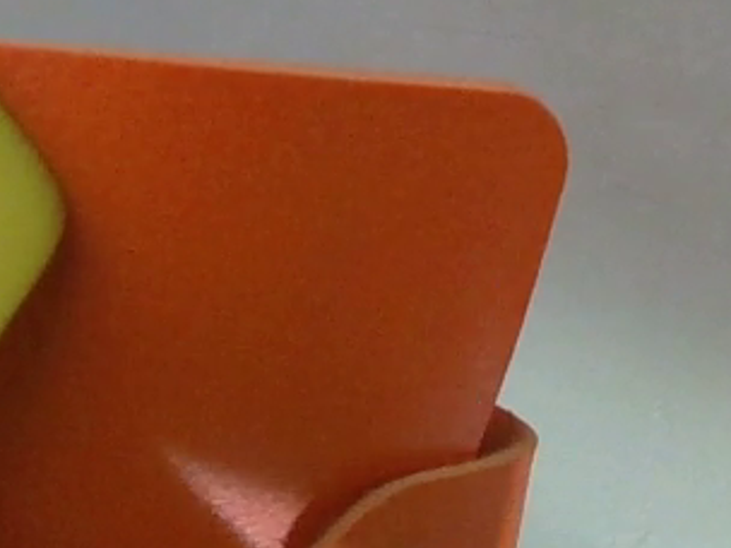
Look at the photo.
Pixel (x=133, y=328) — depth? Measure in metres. 0.080
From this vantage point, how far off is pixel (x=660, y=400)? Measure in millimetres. 191
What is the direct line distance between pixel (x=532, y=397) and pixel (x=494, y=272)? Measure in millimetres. 126
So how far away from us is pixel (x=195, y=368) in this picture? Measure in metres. 0.082
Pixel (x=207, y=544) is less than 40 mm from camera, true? nope
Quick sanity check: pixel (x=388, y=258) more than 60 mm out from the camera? yep
